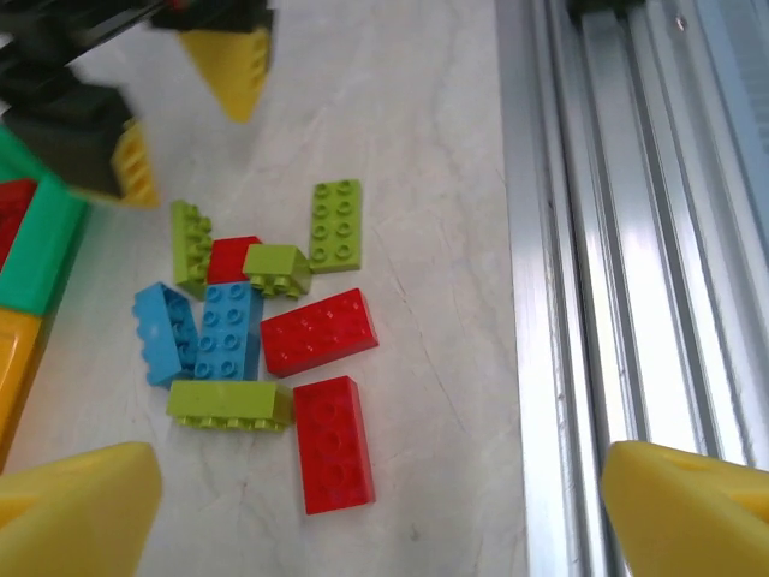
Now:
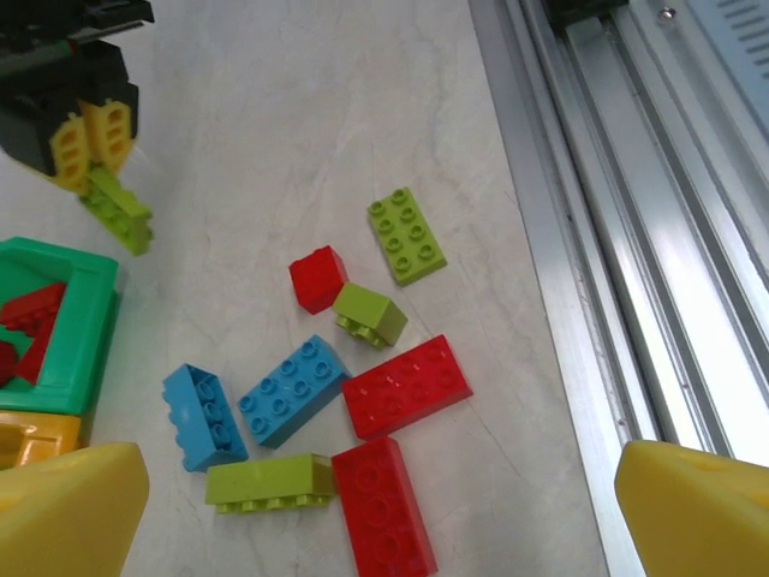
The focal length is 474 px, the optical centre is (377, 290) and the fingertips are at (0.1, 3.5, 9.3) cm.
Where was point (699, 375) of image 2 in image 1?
[636, 365]
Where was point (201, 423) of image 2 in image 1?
[170, 342]
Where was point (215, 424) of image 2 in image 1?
[182, 345]
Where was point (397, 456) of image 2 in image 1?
[355, 396]
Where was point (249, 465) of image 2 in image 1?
[213, 385]
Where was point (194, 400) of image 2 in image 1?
[164, 319]
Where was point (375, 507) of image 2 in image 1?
[328, 438]
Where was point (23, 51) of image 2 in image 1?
out of view
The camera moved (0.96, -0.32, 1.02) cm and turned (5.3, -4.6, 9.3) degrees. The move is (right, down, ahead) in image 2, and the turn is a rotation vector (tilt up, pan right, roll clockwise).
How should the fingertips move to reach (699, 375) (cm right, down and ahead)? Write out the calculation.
Same point in image 1: (636, 365)
Lens distortion: small
Without the rotation = (636, 365) rotated by (-5.3, 4.6, -9.3) degrees = (705, 366)
Disparity in y = 366 - 375 = -9 px, too small to triangulate
Depth by eye ~ 21.8 cm
Right of the camera ~ 15.1 cm
Down from the camera ~ 4.0 cm
Offset = (right, down, depth) - fingertips = (15.1, 4.0, 21.8) - (0.1, 3.5, 9.3) = (15.0, 0.5, 12.5) cm
If I closed now, would that point be between the fingertips? no
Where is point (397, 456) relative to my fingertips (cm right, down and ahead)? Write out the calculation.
Same point in image 1: (355, 396)
Lens distortion: small
Without the rotation = (355, 396) rotated by (-5.3, 4.6, -9.3) degrees = (414, 442)
Disparity in x = 414 - 397 = 17 px
Pixels from centre = 414 - 377 = 37 px
Depth = (focal length * move right - pixels from centre * move ahead) / disparity = (474 * 0.96 - 37 * 1.02) / 17 = (455.04 - 37.74) / 17 = 417.3 / 17 = 24.5 cm
Right of the camera = (x - centre x) * depth / focal length = (397 - 377) * 24.5 / 474 = 1.0 cm
Down from the camera = (y - centre y) * depth / focal length = (456 - 290) * 24.5 / 474 = 8.6 cm
Offset = (right, down, depth) - fingertips = (1.0, 8.6, 24.5) - (0.1, 3.5, 9.3) = (0.9, 5.1, 15.2) cm
If I closed now, would that point be between the fingertips? no
